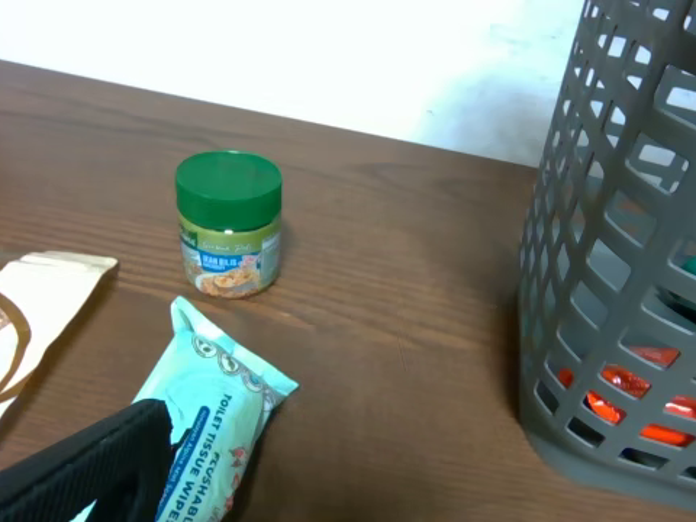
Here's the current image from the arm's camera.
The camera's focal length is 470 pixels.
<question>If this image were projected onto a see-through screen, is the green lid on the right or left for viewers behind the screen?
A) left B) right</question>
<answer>B</answer>
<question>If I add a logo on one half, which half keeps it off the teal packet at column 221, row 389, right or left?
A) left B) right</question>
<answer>B</answer>
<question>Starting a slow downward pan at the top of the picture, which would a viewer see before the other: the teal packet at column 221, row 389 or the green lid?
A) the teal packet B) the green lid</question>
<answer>B</answer>
